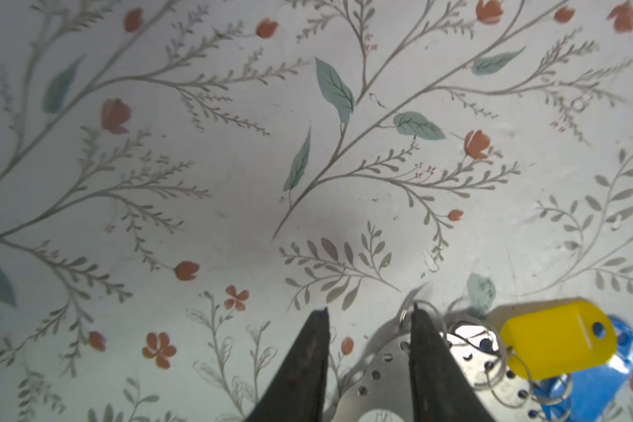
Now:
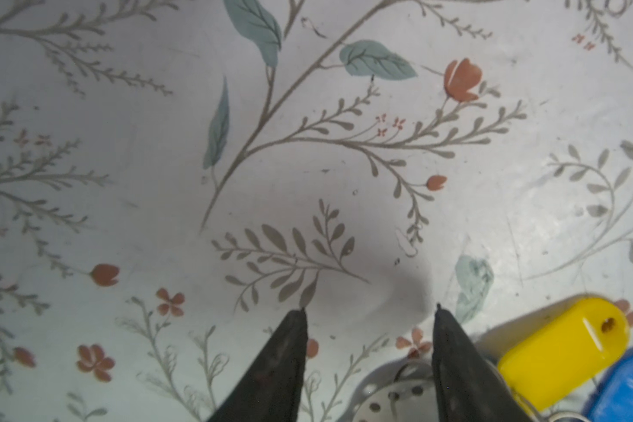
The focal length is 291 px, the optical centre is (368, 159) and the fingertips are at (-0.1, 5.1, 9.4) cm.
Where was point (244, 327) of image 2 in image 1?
[293, 323]
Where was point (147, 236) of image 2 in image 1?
[228, 241]
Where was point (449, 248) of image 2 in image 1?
[463, 267]
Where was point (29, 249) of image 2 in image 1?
[128, 244]
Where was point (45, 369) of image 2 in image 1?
[112, 354]
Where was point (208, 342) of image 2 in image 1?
[261, 336]
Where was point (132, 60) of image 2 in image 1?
[244, 109]
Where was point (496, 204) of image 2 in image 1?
[498, 235]
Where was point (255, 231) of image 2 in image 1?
[315, 242]
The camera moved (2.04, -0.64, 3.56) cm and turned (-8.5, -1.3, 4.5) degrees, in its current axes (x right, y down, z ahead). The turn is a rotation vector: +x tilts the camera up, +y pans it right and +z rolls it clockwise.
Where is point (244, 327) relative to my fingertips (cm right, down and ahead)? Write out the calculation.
In image 1: (293, 323)
Lens distortion: small
Without the rotation = (293, 323) rotated by (8.5, 1.3, -4.5) degrees = (315, 274)
Shift in x = 315 − 244 = 71 px
Pixels from centre = 315 − 368 = -53 px
Depth = (focal length × move right − pixels from centre × move ahead) ÷ shift = (291 × 2.04 − (-53) × 3.56) ÷ 71 = (593.64 − (-188.68)) ÷ 71 = 782.32 ÷ 71 = 11.0 cm
Right of the camera ≈ -4.7 cm
Down from the camera ≈ 5.9 cm
From the fingertips = (right, down, depth) − fingertips = (-4.7, 5.9, 11.0) − (-0.1, 5.1, 9.4) = (-4.6, 0.8, 1.6) cm
Would the fingertips close on that exact spot? maybe
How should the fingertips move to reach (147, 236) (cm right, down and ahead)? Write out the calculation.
In image 1: (228, 241)
Lens distortion: small
Without the rotation = (228, 241) rotated by (8.5, 1.3, -4.5) degrees = (245, 205)
Shift in x = 245 − 147 = 98 px
Pixels from centre = 245 − 368 = -123 px
Depth = (focal length × move right − pixels from centre × move ahead) ÷ shift = (291 × 2.04 − (-123) × 3.56) ÷ 98 = (593.64 − (-437.88)) ÷ 98 = 1031.52 ÷ 98 = 10.5 cm
Right of the camera ≈ -8.0 cm
Down from the camera ≈ 2.6 cm
From the fingertips = (right, down, depth) − fingertips = (-8.0, 2.6, 10.5) − (-0.1, 5.1, 9.4) = (-7.9, -2.5, 1.1) cm
Would the fingertips close on that exact spot? no
